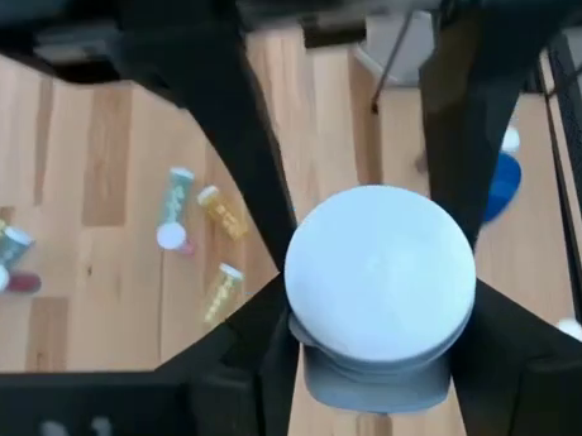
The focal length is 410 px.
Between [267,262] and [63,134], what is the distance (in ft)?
0.916

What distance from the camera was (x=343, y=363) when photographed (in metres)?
0.080

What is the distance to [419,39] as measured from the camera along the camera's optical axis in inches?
15.92

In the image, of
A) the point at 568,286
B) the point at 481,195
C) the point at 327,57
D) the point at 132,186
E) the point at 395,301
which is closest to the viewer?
the point at 395,301

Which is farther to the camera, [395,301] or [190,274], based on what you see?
[190,274]

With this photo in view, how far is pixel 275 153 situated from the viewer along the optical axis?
0.110 m

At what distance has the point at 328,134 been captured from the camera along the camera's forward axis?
495 millimetres

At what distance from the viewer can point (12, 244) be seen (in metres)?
0.440

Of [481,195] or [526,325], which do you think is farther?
[481,195]

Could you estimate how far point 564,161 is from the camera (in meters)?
0.475

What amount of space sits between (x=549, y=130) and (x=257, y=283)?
0.398 m

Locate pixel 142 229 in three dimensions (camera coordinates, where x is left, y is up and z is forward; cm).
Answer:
(16.3, -1.3, 46.5)

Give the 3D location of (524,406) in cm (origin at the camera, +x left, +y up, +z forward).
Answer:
(-3.6, -2.9, 6.0)

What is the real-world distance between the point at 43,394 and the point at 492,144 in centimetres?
10.8

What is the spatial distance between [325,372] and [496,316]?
3.9 cm

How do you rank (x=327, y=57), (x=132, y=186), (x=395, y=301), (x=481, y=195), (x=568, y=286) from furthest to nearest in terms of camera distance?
(x=327, y=57) > (x=132, y=186) > (x=568, y=286) > (x=481, y=195) > (x=395, y=301)

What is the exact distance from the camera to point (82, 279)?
17.79 inches

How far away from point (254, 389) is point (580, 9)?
107mm

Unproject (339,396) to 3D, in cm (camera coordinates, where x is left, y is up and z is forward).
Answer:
(-1.1, -4.1, 9.3)

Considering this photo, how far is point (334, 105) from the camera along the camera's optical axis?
50.4cm

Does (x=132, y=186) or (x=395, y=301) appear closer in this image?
(x=395, y=301)

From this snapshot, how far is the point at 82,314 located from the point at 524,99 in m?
0.545

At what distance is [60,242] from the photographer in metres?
0.461
